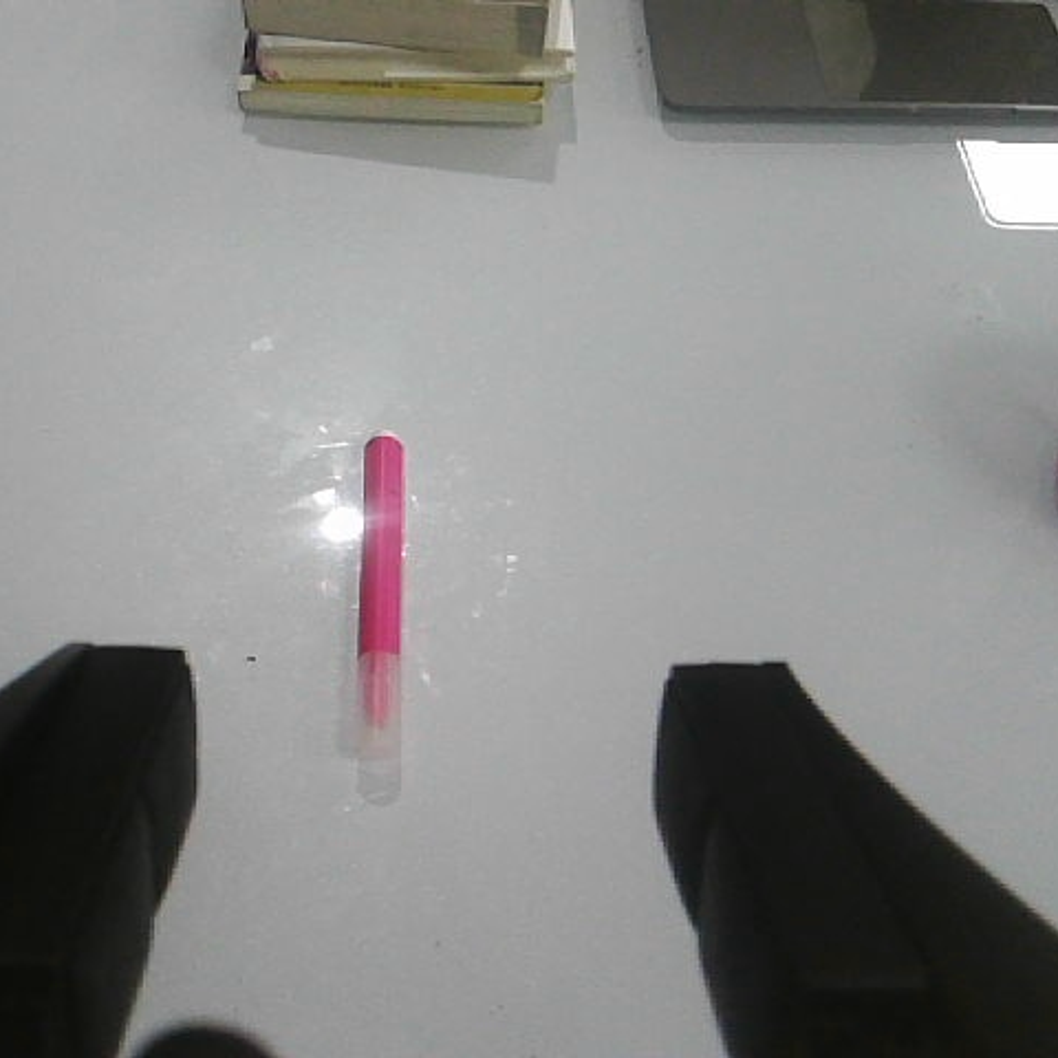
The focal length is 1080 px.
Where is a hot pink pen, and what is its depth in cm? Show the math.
Pixel: (384, 474)
Opposite edges: (377, 757), (384, 433)
Apparent size = √((384 − 377)² + (757 − 433)²) = 324 px
Real size ≈ 12.8 cm
Distance from the camera = focal length × real size ÷ apparent size = 1080 × 12.8 ÷ 324 = 42.7 cm
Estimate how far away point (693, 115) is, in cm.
55.7
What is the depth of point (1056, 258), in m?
0.509
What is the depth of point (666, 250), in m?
0.508
